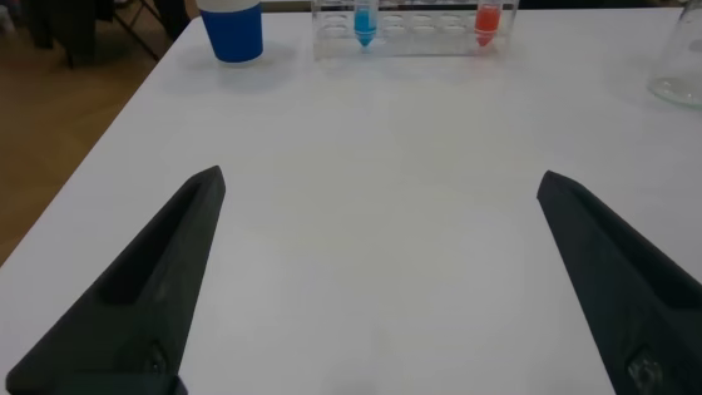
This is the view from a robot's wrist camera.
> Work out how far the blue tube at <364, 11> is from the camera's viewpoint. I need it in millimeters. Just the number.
469
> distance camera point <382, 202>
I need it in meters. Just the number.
0.319
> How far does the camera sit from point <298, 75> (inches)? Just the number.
18.5
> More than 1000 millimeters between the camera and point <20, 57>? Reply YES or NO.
YES
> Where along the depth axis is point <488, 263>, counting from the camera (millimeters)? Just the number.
276
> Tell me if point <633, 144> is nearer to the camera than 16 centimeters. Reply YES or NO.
NO
